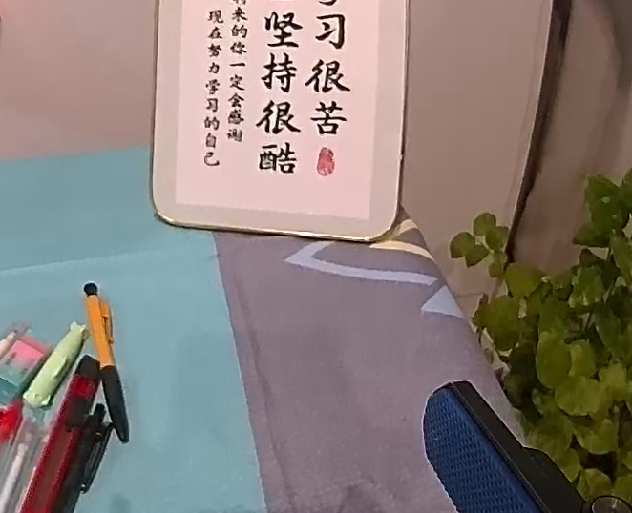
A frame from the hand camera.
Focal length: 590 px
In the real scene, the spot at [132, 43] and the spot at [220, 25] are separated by 326 mm, point to point.
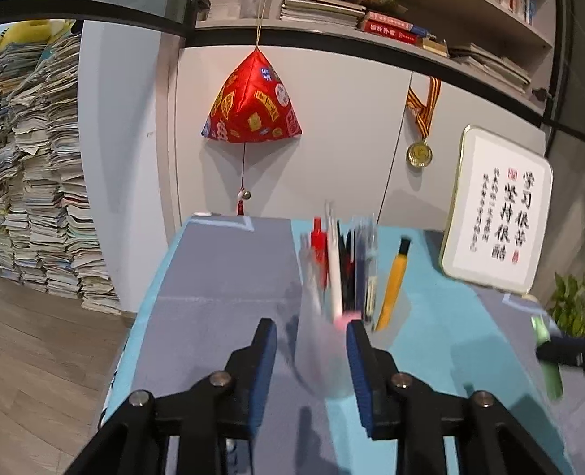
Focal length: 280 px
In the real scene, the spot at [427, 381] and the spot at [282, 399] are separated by 140 mm, point to point.
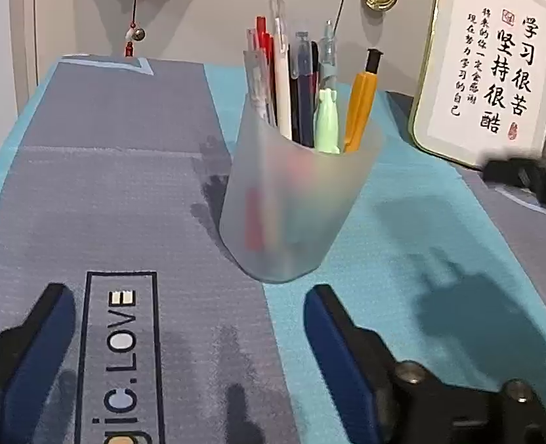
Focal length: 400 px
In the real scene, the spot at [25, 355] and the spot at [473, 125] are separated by 463 mm, point to point.
